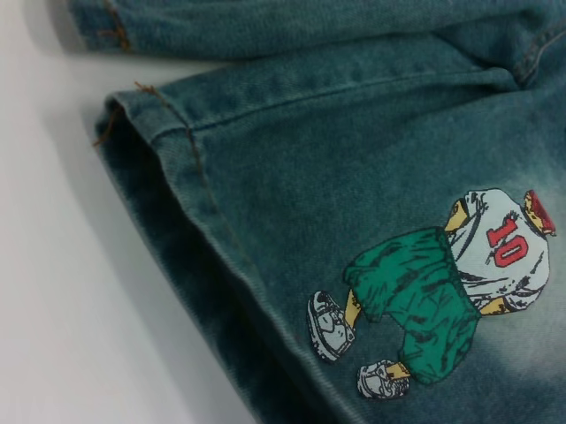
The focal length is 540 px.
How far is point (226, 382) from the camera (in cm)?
18.2
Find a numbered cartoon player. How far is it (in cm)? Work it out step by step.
Location: (442, 282)
Edges: (394, 237), (474, 330)
Span in the image = √((474 − 394)² + (330 − 237)²) = 123 px
True span ≈ 5.6 cm
Distance = focal length × true span ÷ span in the image = 540 × 5.6 ÷ 123 = 24.6 cm
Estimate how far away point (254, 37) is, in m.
0.218
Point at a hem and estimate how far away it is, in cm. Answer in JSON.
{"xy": [167, 177], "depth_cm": 18.3}
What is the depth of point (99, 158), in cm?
18.3
